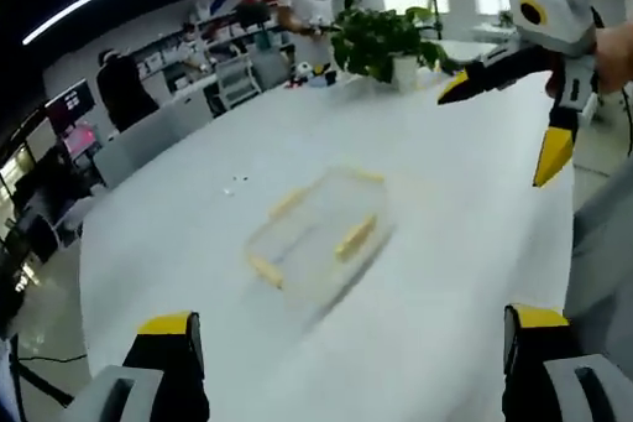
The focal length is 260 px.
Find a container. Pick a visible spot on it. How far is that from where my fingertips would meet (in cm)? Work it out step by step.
Where the fingertips would meet: at (346, 292), depth: about 12.4 cm
Container: at (324, 234), depth: about 36.9 cm
Ahead = object depth - fingertip depth = 36.9 - 12.4 = 24.5 cm
Right of the fingertips: about -3.6 cm
Down from the fingertips: about 1.1 cm
Total distance = sqrt(ahead^2 + right^2 + down^2) = sqrt(24.5^2 + (-3.6)^2 + 1.1^2) = 24.8 cm
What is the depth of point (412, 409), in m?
0.172
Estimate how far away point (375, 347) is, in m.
0.231
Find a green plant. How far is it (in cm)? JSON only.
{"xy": [367, 38], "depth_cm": 66.7}
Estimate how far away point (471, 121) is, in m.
0.563
